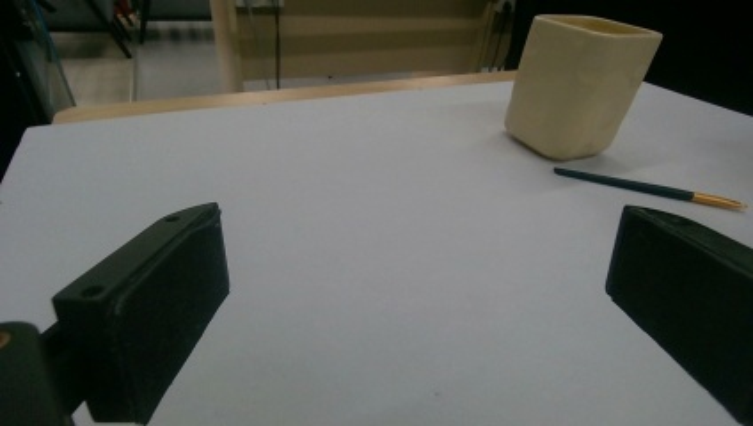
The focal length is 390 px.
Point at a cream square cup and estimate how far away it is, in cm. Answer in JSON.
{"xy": [583, 82], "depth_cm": 31.0}
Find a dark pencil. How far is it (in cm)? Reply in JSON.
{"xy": [649, 187], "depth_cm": 32.3}
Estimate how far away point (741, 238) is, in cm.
28.1
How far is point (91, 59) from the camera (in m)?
2.712
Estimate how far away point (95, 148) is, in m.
0.312
